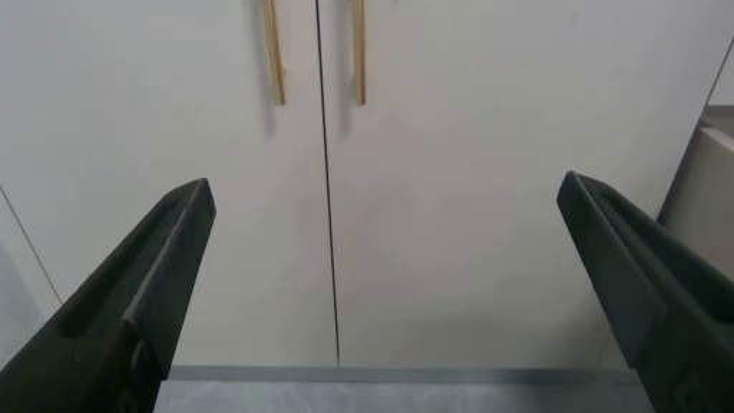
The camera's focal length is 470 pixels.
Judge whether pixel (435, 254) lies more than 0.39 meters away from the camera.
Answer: yes
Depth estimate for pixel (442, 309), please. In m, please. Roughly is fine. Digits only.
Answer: 0.66
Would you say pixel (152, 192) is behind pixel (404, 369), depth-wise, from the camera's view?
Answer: no
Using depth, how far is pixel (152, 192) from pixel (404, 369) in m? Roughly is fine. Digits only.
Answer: 0.47
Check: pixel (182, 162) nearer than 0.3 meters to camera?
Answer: no
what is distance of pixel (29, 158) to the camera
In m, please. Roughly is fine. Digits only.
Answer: 0.52
